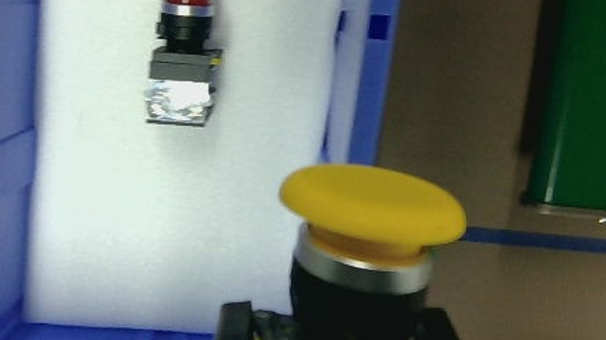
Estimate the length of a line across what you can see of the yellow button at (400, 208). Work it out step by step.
Physical span ≈ 4.3 cm
Endpoints: (282, 187), (465, 220)
Span in the image = √((465 - 282)² + (220 - 187)²) = 186 px
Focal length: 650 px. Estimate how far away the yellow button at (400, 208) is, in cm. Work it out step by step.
Depth = focal length · physical span / span in the image = 650 · 4.3 / 186 = 15.0 cm
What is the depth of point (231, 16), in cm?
37.6
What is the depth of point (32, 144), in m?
0.38
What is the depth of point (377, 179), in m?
0.16
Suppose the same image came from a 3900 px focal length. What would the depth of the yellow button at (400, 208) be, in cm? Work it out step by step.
Depth = focal length · physical span / span in the image = 3900 · 4.3 / 186 = 90.2 cm
